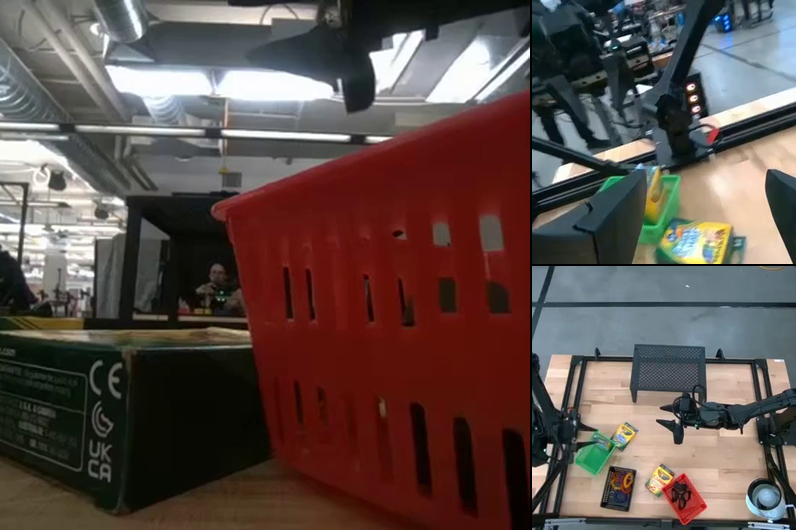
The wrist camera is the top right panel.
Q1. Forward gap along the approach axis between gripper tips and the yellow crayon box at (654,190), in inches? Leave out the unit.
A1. 9.4

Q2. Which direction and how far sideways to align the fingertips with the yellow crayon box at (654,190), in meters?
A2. 0.059 left

